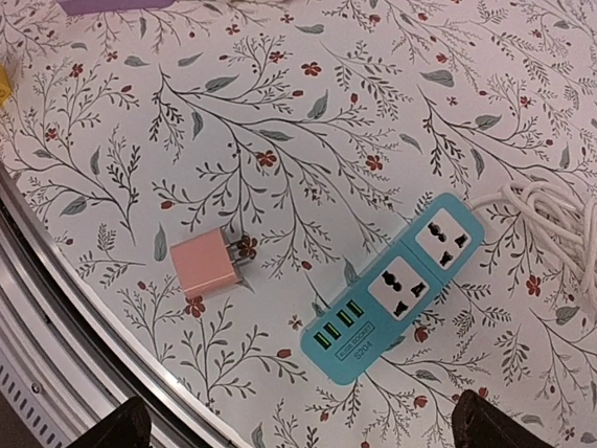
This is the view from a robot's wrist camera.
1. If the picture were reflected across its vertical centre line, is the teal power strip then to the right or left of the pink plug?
left
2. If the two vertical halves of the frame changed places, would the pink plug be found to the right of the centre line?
yes
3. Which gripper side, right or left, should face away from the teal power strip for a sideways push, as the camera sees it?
left
